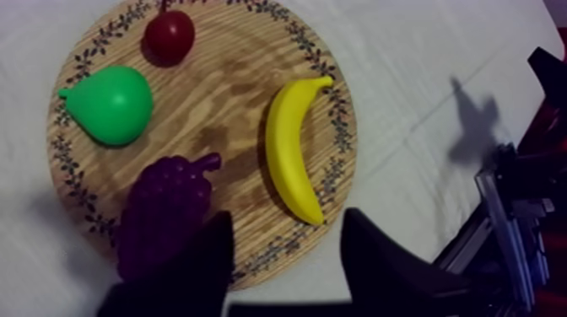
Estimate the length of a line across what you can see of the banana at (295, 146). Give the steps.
Real size ≈ 13.7 cm
Edges: (292, 212), (300, 79)
Size in pixels = √((300 - 292)² + (212 - 79)²) = 133 px
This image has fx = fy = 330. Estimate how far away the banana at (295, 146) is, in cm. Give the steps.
Distance = focal length × real size / size in pixels = 330 × 13.7 / 133 = 34.0 cm
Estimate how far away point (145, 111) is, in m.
0.262
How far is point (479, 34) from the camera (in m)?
0.494
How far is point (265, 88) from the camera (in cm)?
35.1
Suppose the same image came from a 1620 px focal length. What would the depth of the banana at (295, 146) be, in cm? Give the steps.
Distance = focal length × real size / size in pixels = 1620 × 13.7 / 133 = 166.9 cm
